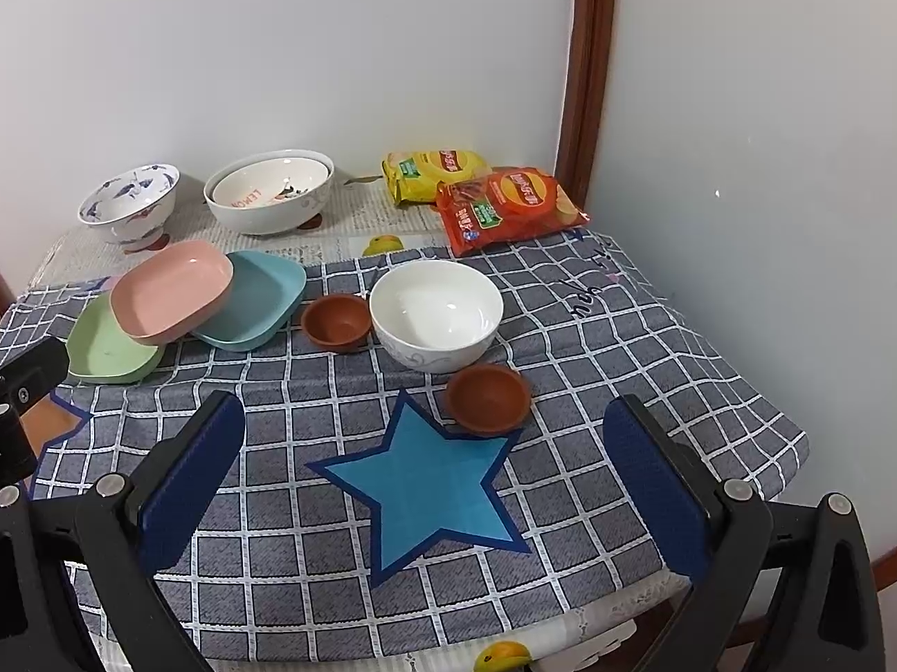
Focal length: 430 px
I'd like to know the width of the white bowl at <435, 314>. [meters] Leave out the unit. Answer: 0.12
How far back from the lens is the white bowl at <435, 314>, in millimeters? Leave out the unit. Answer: 428
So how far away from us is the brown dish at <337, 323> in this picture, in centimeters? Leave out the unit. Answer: 43
